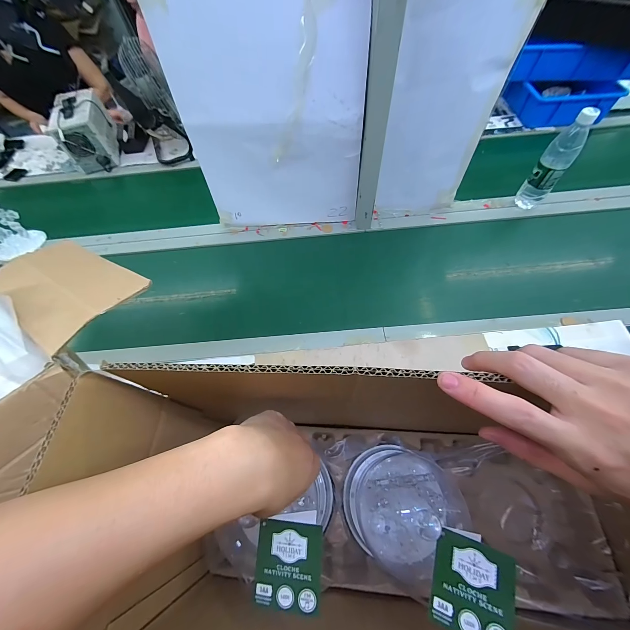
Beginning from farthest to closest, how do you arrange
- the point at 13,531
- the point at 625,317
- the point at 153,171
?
the point at 153,171 > the point at 625,317 > the point at 13,531

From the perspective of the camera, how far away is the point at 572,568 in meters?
0.37

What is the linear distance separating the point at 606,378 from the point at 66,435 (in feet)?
1.15

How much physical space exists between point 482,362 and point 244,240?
0.70 m

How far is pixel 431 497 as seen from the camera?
38.7 cm

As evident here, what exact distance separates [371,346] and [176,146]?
1.06m

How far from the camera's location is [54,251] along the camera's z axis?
362mm

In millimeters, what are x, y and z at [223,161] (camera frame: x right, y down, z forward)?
(-223, -373, 657)

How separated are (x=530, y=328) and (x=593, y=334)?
4.19 inches

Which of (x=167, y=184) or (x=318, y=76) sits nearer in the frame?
(x=318, y=76)

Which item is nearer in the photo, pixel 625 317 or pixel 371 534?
pixel 371 534

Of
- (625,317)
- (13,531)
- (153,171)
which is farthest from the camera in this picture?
(153,171)

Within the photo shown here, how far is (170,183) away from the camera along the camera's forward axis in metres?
1.07

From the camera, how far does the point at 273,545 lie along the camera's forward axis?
266mm

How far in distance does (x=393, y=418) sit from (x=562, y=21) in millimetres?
1513

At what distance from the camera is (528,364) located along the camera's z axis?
169mm

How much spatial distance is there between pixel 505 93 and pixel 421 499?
1384 mm

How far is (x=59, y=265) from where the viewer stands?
0.34 m

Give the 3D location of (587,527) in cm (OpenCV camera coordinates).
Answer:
(38.7, 30.1, 38.4)

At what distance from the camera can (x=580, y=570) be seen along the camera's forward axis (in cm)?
36.5

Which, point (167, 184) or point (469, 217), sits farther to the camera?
point (167, 184)

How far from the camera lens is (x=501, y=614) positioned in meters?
0.23

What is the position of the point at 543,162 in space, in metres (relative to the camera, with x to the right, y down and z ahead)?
(0.573, -0.383, 0.679)
